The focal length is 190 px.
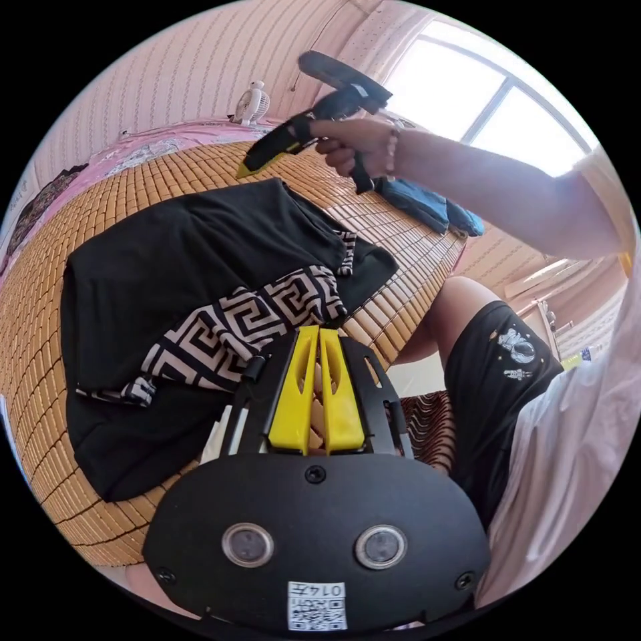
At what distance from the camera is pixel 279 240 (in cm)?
23.7

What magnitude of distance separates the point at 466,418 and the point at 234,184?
1.941ft

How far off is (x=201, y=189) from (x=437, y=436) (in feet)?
1.994

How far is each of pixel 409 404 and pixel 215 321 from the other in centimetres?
36.2

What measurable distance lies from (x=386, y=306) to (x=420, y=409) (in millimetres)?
203

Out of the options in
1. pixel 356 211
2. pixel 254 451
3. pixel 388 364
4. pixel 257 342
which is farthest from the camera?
pixel 356 211

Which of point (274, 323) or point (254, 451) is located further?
point (274, 323)

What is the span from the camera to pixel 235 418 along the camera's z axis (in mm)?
65

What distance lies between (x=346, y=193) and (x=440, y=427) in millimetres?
547

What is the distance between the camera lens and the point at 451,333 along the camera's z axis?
0.325 metres

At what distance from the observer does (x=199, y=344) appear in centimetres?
14.5

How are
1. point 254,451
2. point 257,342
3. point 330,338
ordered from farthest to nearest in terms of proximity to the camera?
1. point 257,342
2. point 330,338
3. point 254,451

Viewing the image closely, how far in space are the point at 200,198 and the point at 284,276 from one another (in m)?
0.213

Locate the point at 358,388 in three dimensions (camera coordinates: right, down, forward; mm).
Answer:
(15, 27, 79)

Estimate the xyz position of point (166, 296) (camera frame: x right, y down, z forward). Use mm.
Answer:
(-160, -30, 151)

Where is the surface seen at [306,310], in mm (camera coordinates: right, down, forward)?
(-19, -17, 195)

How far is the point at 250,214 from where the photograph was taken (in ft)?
0.791

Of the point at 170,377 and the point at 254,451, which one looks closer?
the point at 254,451

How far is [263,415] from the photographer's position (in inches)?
2.61

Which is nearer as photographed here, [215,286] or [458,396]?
[215,286]

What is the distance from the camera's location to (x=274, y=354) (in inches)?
3.74

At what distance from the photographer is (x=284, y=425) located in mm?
64

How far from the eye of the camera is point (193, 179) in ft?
0.897
